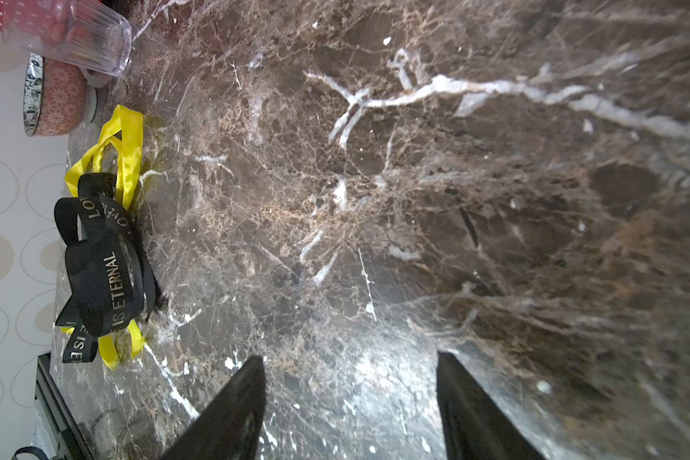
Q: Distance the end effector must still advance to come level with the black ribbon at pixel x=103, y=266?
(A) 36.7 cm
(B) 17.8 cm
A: (B) 17.8 cm
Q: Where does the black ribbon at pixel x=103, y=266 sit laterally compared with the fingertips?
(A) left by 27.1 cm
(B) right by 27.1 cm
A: (A) left by 27.1 cm
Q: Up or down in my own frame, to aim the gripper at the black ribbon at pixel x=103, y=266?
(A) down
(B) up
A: (A) down
